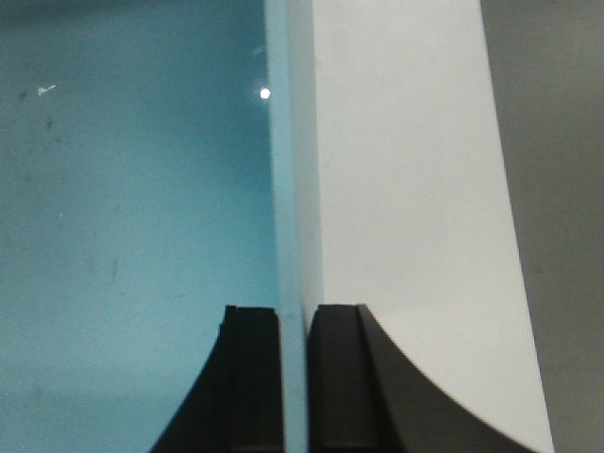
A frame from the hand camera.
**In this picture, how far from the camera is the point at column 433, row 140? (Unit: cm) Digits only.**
34.3

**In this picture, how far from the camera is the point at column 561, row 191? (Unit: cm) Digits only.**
98.8

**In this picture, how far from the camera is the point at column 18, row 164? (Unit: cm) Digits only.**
21.4

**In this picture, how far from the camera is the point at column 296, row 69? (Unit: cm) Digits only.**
10.9

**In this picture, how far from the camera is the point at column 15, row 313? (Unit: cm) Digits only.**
20.8

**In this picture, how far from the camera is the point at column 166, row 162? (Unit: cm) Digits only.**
21.5

